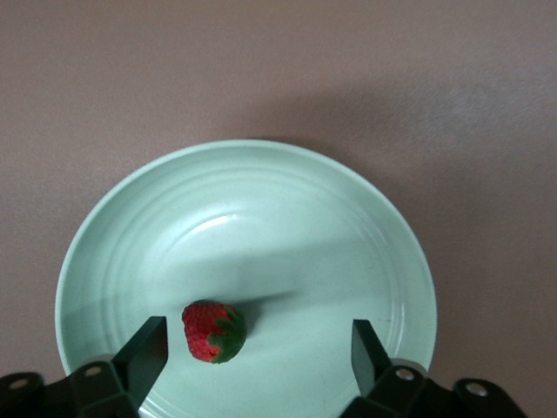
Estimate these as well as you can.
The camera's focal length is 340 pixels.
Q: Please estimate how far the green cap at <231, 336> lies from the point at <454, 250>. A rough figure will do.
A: approx. 14 cm
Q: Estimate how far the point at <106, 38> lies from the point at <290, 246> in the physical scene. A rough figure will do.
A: approx. 15 cm
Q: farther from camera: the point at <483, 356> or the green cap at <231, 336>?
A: the point at <483, 356>
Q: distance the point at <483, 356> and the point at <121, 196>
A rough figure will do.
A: approx. 23 cm
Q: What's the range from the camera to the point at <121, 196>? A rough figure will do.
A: approx. 17 cm
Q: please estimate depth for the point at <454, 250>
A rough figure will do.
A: approx. 20 cm
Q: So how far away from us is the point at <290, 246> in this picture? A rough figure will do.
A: approx. 19 cm
